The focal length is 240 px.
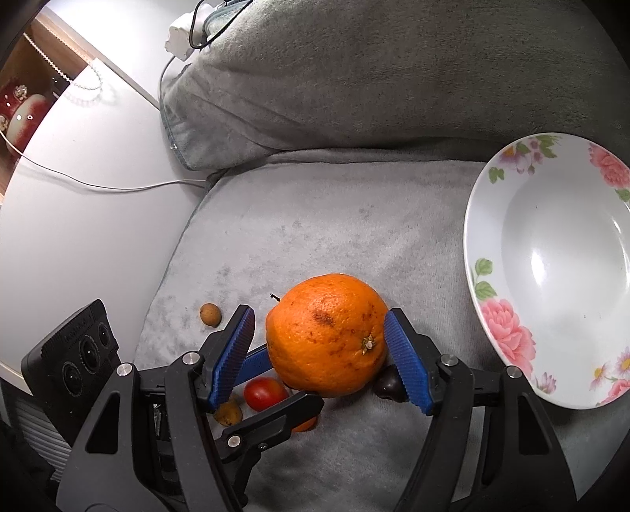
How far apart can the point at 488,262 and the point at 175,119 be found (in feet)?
1.475

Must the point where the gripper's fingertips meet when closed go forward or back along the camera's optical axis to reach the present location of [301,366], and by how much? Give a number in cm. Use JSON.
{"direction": "back", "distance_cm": 2.3}

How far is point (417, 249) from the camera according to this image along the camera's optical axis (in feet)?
0.534

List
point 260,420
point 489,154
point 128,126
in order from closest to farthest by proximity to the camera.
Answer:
point 260,420
point 489,154
point 128,126

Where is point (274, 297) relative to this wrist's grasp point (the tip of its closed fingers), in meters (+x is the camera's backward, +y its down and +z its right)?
(-0.082, 0.007, -0.039)

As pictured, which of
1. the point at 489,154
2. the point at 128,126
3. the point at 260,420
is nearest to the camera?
the point at 260,420

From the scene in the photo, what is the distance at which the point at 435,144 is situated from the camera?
7.15 inches

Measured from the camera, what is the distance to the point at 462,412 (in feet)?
0.154

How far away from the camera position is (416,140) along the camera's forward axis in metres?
0.186

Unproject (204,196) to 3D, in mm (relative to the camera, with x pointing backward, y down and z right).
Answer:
(-425, -101, -215)

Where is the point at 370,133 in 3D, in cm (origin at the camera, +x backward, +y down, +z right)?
(-20.1, -10.5, 5.0)

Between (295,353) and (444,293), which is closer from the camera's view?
(295,353)

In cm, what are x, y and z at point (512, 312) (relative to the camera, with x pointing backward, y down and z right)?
(-9.3, 3.4, 10.4)

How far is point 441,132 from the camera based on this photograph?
0.524ft

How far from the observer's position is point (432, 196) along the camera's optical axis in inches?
6.84

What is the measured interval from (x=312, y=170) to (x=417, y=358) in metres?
0.242

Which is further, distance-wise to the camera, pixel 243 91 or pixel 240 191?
pixel 240 191

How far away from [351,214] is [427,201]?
0.068 meters

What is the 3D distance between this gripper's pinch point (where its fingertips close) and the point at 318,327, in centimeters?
2.1

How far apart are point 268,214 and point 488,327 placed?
0.248 metres

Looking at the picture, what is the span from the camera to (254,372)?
149 millimetres

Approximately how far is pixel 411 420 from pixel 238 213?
30.8 cm

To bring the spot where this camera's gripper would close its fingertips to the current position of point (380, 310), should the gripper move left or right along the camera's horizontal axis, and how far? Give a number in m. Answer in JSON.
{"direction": "right", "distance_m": 0.033}

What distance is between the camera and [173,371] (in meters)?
0.063

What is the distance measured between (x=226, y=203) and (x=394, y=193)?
0.867 feet

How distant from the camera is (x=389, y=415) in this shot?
4.69 inches

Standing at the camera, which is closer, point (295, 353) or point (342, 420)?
point (295, 353)
